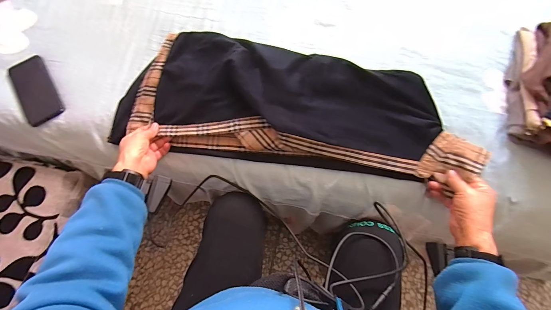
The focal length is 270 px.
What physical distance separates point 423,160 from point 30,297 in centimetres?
59.2

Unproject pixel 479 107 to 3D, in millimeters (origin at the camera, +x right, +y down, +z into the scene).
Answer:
(407, -94, 530)

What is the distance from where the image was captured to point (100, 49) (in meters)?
0.624

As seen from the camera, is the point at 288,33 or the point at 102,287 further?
the point at 288,33

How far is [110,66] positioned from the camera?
615 mm

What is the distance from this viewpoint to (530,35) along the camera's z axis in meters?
0.568

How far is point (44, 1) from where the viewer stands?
0.698 m

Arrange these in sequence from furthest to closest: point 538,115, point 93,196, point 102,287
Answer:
1. point 538,115
2. point 93,196
3. point 102,287

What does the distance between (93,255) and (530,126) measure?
0.731 meters

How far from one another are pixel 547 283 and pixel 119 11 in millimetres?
1562

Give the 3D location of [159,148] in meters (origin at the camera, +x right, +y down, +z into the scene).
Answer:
(-0.246, -0.014, 0.561)

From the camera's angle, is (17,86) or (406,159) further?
(17,86)

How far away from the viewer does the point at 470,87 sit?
0.550m

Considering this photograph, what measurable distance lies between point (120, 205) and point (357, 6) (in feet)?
2.212

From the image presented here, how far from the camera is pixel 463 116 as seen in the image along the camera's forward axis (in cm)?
53.0

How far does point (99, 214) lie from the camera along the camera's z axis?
386mm

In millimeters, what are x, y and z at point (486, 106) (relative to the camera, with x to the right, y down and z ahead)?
(419, -97, 529)

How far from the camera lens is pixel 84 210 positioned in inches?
15.30

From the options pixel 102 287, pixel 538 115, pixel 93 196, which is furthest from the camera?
pixel 538 115

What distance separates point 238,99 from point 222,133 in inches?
2.98

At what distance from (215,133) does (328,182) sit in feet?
0.804

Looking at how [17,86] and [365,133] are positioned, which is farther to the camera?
[17,86]

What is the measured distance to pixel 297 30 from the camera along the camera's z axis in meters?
0.635
